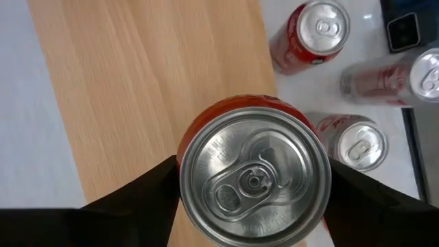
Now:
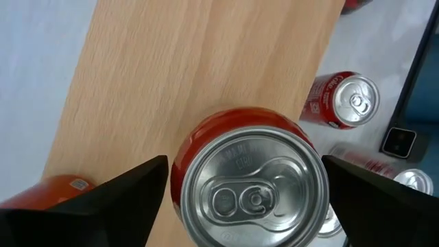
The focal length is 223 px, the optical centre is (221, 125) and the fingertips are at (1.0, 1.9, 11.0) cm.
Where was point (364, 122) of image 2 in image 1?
[344, 41]
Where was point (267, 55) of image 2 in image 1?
[211, 44]
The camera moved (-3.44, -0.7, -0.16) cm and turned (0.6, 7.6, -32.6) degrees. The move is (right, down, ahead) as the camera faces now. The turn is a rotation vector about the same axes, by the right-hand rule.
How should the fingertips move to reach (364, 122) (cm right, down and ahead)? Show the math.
Same point in image 1: (344, 41)
Lens distortion: small
With the camera's turn undone = (344, 41) rotated by (-0.6, -7.6, 32.6) degrees = (332, 115)
Shift in x = 332 − 364 = -32 px
Pixels from centre = 332 − 221 = 111 px
Depth = (focal length × move right − pixels from centre × move ahead) / shift = (223 × (-3.44) − 111 × (-0.16)) / (-32) = (-767.12 − (-17.76)) / (-32) = -749.36 / (-32) = 23.4 cm
Right of the camera ≈ 15.2 cm
Down from the camera ≈ -0.3 cm
From the fingertips = (right, down, depth) − fingertips = (15.2, -0.3, 23.4) − (1.0, 1.9, 11.0) = (14.2, -2.2, 12.4) cm
Between the fingers? no
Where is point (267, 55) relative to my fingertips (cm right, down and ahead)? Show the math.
Same point in image 1: (211, 44)
Lens distortion: small
With the camera's turn undone = (211, 44) rotated by (-0.6, -7.6, 32.6) degrees = (228, 46)
Shift in x = 228 − 267 = -39 px
Pixels from centre = 228 − 221 = 7 px
Depth = (focal length × move right − pixels from centre × move ahead) / shift = (223 × (-3.44) − 7 × (-0.16)) / (-39) = (-767.12 − (-1.12)) / (-39) = -766 / (-39) = 19.6 cm
Right of the camera = (x − centre x) × depth / focal length = (267 − 221) × 19.6 / 223 = 4.0 cm
Down from the camera = (y − centre y) × depth / focal length = (55 − 125) × 19.6 / 223 = -6.2 cm
From the fingertips = (right, down, depth) − fingertips = (4.0, -6.2, 19.6) − (1.0, 1.9, 11.0) = (3.0, -8.1, 8.6) cm
Between the fingers? no
